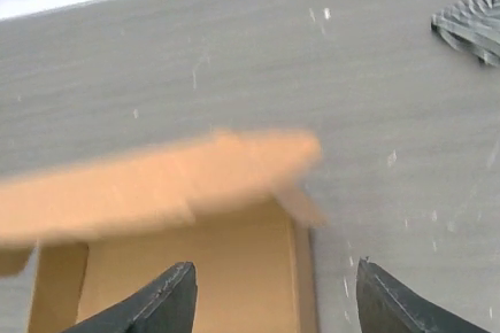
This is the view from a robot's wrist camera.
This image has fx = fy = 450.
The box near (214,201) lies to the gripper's left.
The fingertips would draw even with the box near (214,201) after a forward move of 4.1 centimeters.
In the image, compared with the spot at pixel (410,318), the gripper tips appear higher.
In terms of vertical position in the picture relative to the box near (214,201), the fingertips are further down.
